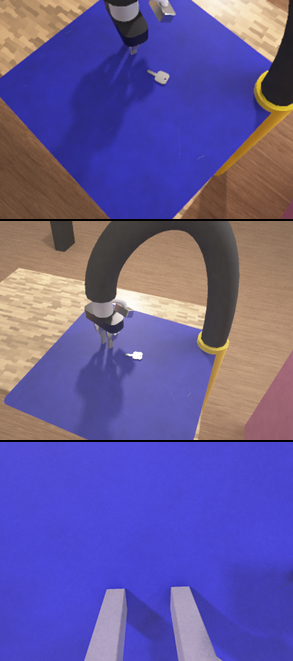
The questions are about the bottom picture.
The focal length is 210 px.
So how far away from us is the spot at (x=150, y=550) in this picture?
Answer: Approximately 3.3in.
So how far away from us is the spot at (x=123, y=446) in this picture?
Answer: Approximately 2.6in.
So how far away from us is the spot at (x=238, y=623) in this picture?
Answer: Approximately 4.2in.
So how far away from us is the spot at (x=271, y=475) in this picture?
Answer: Approximately 2.8in.
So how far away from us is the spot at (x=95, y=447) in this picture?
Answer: Approximately 2.5in.
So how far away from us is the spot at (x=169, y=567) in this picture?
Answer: Approximately 3.5in.
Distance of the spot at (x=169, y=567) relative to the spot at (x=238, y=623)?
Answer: Approximately 2.1in.
